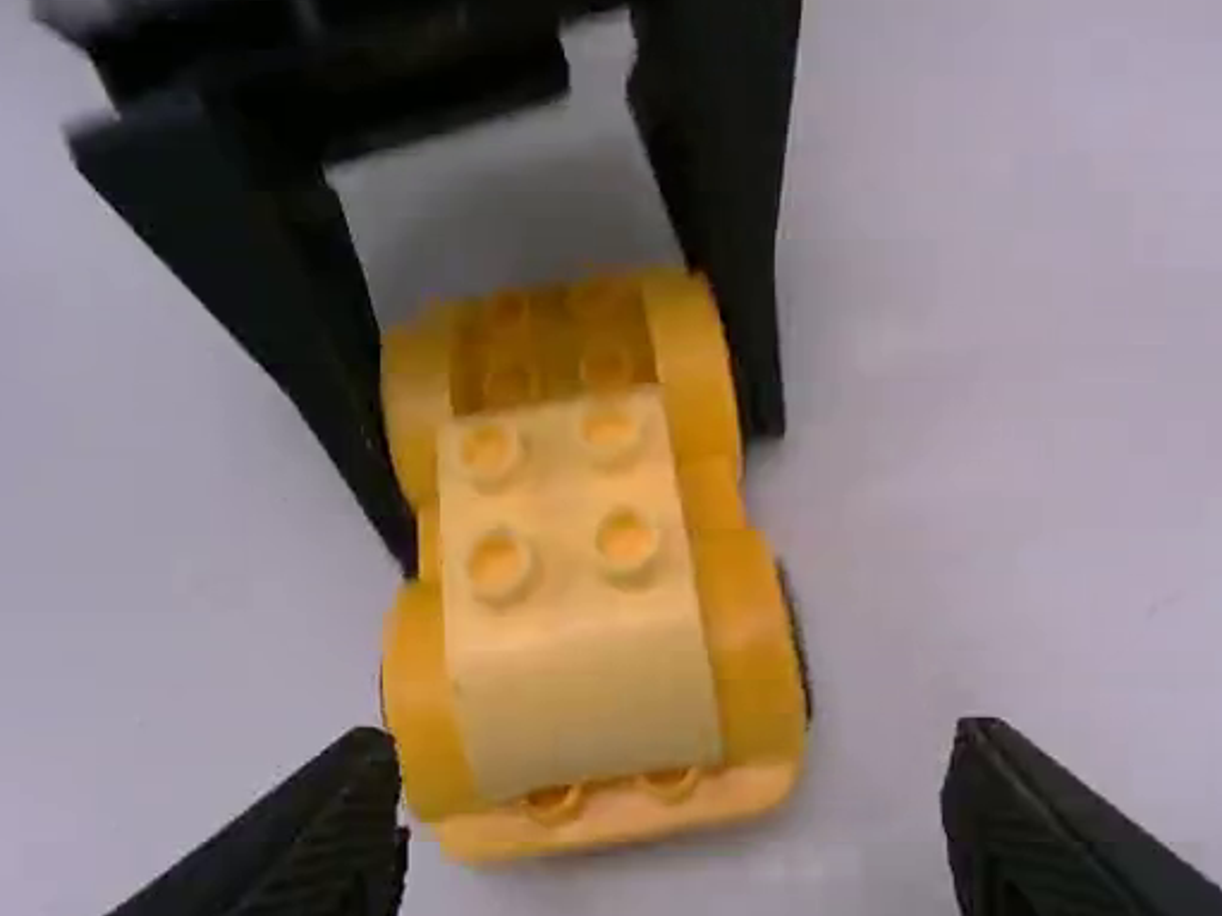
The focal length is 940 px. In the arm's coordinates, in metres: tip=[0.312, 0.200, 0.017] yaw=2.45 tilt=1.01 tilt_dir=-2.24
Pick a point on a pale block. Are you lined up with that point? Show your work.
Pale block: pixel (579, 675)
Where the gripper would land if lowered straight down: (690, 842)
Offset right in the image ≈ -0.013 m
Offset up in the image ≈ 0.016 m
Image right, in the arm's axes = (cos(yaw), sin(yaw)) = (cos(2.45), sin(2.45)) = (-0.770, 0.638)
Image up, in the arm's axes = (-sin(yaw), cos(yaw)) = (-0.638, -0.770)
Move = offset right · image right + offset up · image up = -0.013 · (-0.770, 0.638) + 0.016 · (-0.638, -0.770) = (0.000, -0.021) m
Target = tip + move = (0.312, 0.200) + (0.000, -0.021) = (0.312, 0.179) m
Length of the move = √(0.000² + (-0.021)²) = 0.021 m
Lined up (within 0.02 m)? 0.021 ≥ 0.02, so no
